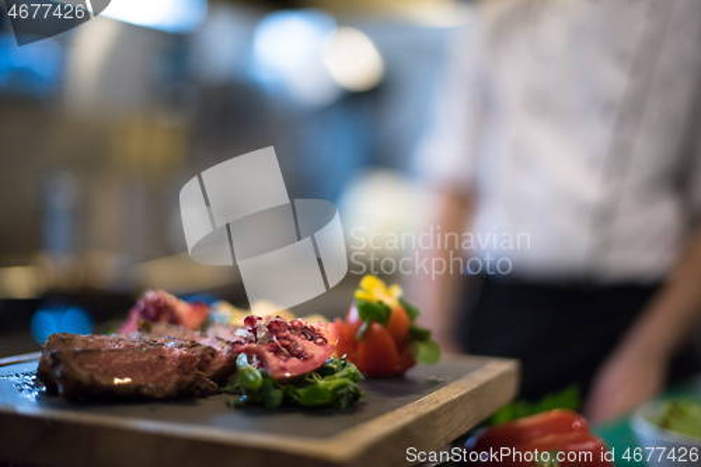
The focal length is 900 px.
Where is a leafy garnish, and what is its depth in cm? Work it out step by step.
Position in the image: (297, 389)
Endpoints: (222, 389), (362, 379)
Size in the image = √((362 - 222)² + (389 - 379)²) = 140 px
Actual size ≈ 7.5 cm
Depth = focal length × actual size / size in the image = 900 × 7.5 / 140 = 48.2 cm
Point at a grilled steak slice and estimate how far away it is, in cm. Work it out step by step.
Position in the image: (124, 366)
Endpoints: (39, 363), (206, 368)
Size in the image = √((206 - 39)² + (368 - 363)²) = 167 px
Actual size ≈ 9.0 cm
Depth = focal length × actual size / size in the image = 900 × 9.0 / 167 = 48.5 cm
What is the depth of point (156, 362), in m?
0.489
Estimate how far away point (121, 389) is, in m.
0.471
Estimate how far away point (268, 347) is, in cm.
49.0
